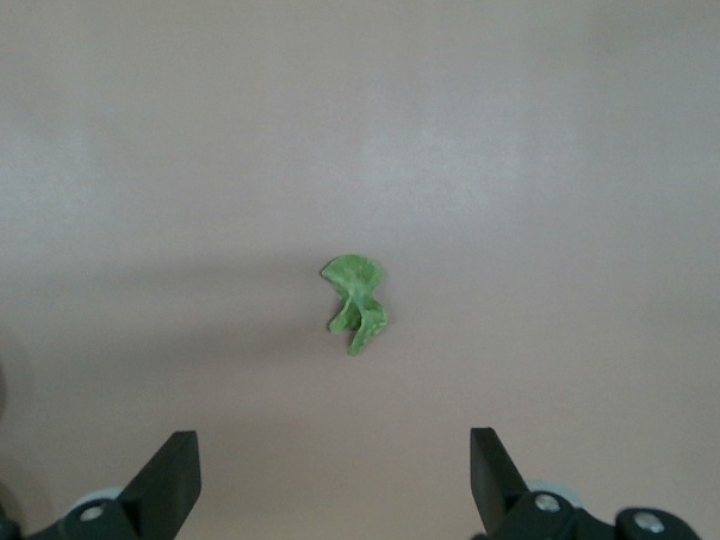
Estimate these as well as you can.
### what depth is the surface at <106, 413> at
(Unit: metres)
0.621 metres

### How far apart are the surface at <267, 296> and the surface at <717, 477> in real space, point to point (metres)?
0.677 metres

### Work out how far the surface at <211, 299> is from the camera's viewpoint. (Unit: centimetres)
60.3 centimetres

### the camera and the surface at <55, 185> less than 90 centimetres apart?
Yes

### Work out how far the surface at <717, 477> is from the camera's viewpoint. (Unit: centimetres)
64.1 centimetres

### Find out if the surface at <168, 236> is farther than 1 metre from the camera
No

